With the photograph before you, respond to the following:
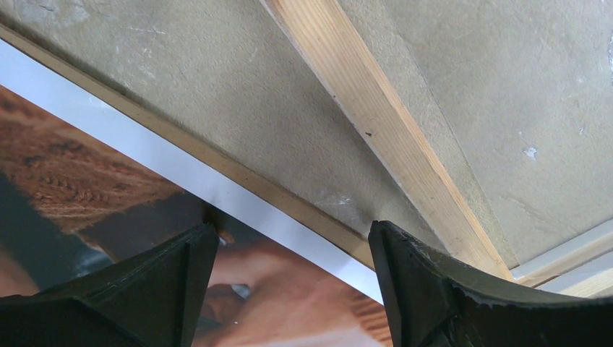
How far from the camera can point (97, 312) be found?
6.6 cm

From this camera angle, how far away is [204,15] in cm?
11.0

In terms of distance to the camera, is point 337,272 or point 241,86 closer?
point 241,86

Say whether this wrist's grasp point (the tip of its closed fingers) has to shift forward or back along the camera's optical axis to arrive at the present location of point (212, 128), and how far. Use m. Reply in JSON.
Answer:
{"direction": "back", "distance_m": 0.019}

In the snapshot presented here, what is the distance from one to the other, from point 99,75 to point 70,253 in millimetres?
92

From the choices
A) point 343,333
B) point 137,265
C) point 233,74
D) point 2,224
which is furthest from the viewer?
point 343,333

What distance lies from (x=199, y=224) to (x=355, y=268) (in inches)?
3.29

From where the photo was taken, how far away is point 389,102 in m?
0.108

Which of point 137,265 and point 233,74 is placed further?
point 233,74

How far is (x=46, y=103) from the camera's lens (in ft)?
0.381

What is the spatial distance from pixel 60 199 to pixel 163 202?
45mm

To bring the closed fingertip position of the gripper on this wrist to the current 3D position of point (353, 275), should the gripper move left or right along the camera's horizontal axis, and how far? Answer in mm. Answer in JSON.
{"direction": "right", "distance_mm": 31}

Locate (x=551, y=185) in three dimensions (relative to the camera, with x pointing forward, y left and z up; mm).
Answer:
(153, -120, -4)

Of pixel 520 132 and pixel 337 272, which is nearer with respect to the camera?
pixel 520 132

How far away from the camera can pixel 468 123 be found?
0.135 meters

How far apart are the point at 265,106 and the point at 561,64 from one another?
0.400ft

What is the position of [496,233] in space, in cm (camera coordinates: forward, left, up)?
(16.5, -9.9, -3.0)

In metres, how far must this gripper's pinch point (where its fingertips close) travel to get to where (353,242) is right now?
0.033

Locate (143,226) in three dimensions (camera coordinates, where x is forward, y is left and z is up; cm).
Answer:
(14.6, 7.9, -2.4)

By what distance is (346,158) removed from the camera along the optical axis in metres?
0.140

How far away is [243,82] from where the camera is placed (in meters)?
0.121

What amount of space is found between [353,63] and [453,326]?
0.081m

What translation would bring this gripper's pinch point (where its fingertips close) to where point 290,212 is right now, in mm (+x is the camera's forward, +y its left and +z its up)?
(1, 2, 8)

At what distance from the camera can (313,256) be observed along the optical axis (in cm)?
16.1

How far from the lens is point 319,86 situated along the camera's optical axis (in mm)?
124

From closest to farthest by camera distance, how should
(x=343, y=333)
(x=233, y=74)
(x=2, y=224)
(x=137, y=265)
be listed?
(x=137, y=265) → (x=233, y=74) → (x=2, y=224) → (x=343, y=333)

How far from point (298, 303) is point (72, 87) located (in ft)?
0.485
